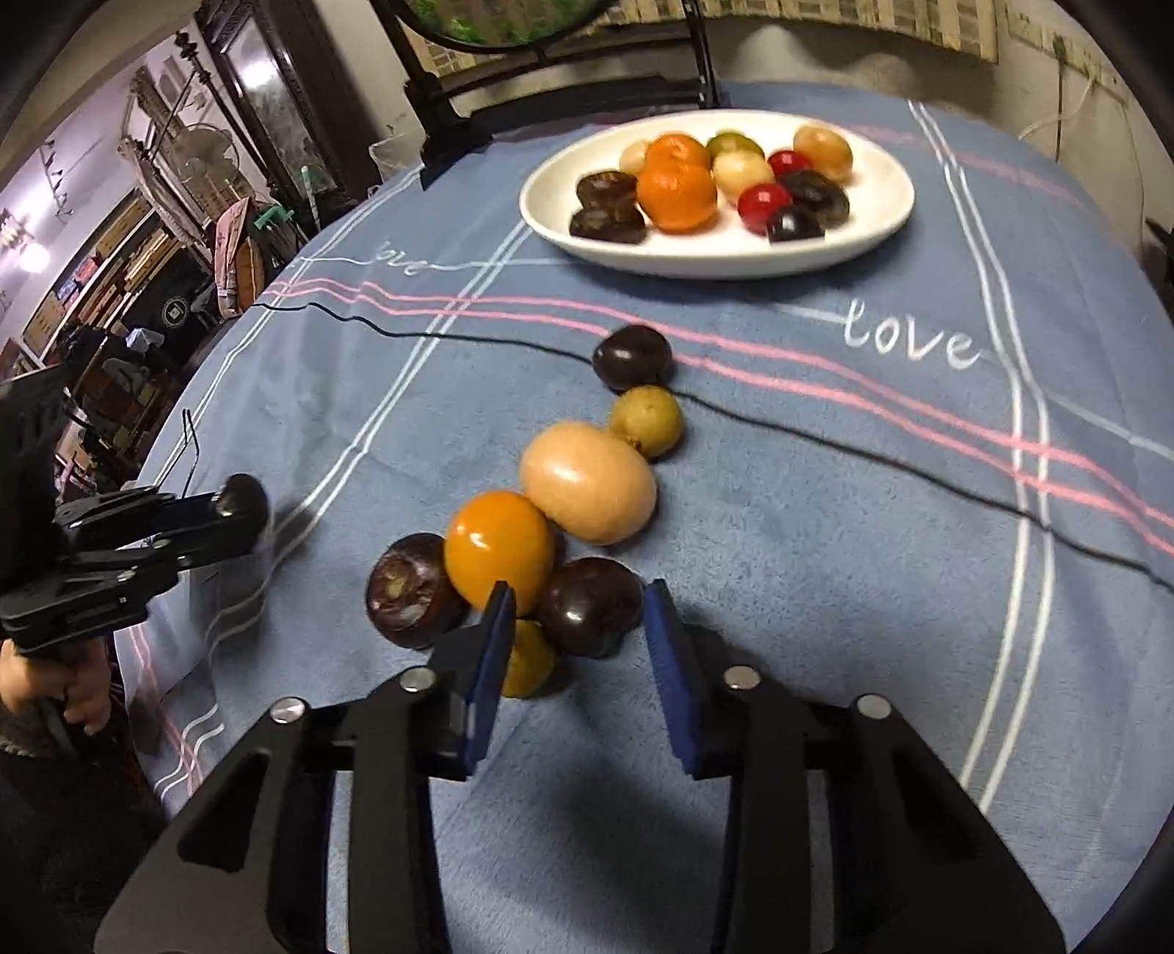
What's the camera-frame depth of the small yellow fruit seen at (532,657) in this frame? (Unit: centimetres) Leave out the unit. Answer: 12.6
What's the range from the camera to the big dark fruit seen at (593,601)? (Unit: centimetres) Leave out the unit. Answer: 12.7
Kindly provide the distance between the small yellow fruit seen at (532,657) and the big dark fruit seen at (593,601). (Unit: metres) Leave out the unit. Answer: 0.025
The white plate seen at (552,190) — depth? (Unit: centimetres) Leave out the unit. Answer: 27.4
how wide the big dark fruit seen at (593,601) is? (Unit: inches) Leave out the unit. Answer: 1.1
